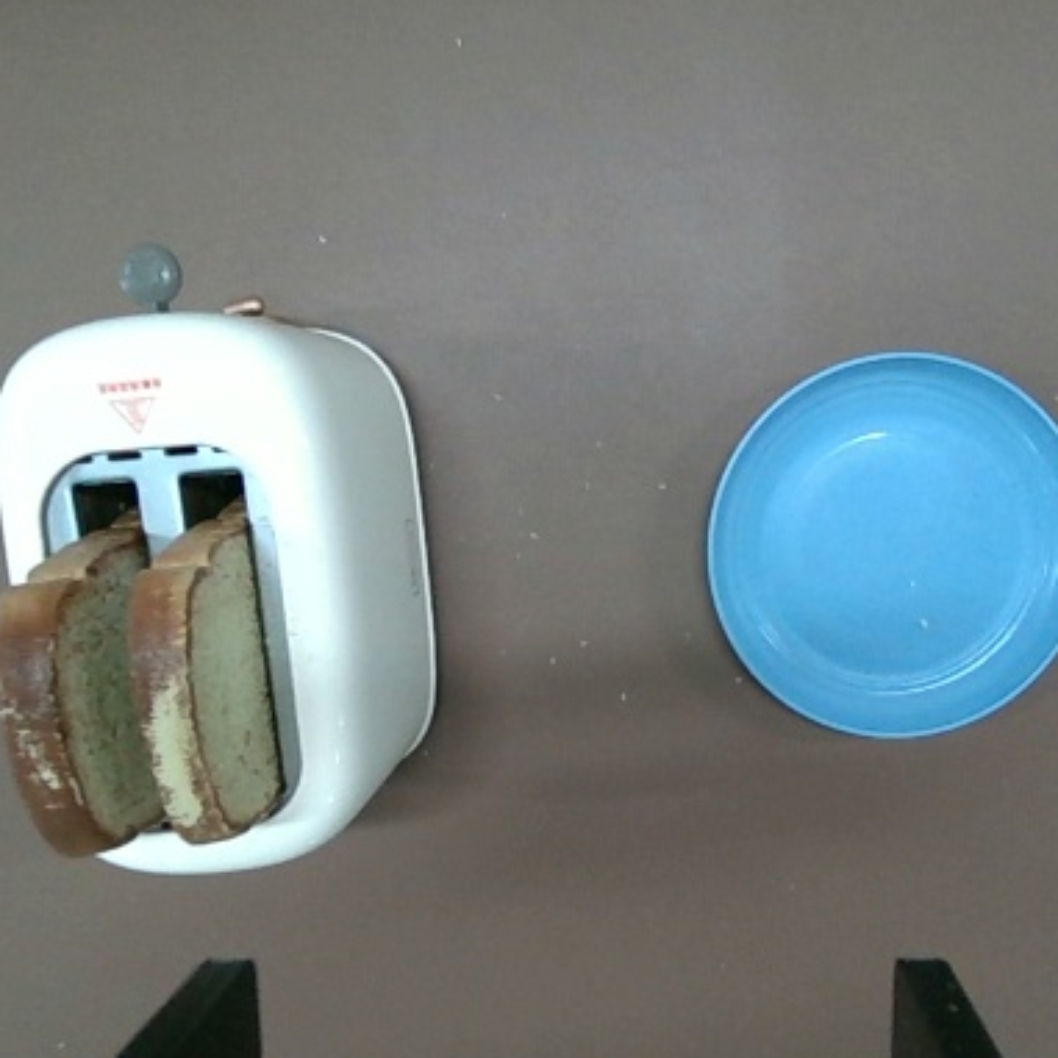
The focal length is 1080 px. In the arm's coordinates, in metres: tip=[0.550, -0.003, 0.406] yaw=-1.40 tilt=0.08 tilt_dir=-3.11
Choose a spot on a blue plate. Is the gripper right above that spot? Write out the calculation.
Blue plate: at (901, 537)
Spot straight below the gripper: (637, 563)
Offset right in the image ≈ 0.139 m
Offset up in the image ≈ 0.012 m
Image right, in the arm's axes = (cos(yaw), sin(yaw)) = (cos(-1.40), sin(-1.40)) = (0.170, -0.985)
Image up, in the arm's axes = (-sin(yaw), cos(yaw)) = (0.985, 0.170)
Move = offset right · image right + offset up · image up = 0.139 · (0.170, -0.985) + 0.012 · (0.985, 0.170) = (0.035, -0.135) m
New position = tip + move = (0.550, -0.003) + (0.035, -0.135) = (0.585, -0.138) m
Length of the move = √(0.035² + (-0.135)²) = 0.139 m
Lined up (within 0.02 m)? 0.139 ≥ 0.02, so no
